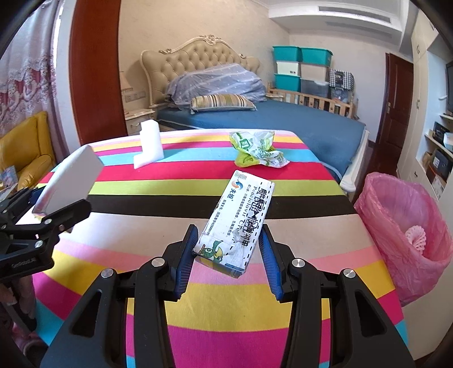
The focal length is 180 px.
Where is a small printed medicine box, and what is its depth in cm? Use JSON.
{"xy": [241, 221], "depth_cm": 10.9}
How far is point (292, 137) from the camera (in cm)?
45.7
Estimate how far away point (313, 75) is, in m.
2.464
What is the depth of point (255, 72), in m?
2.594
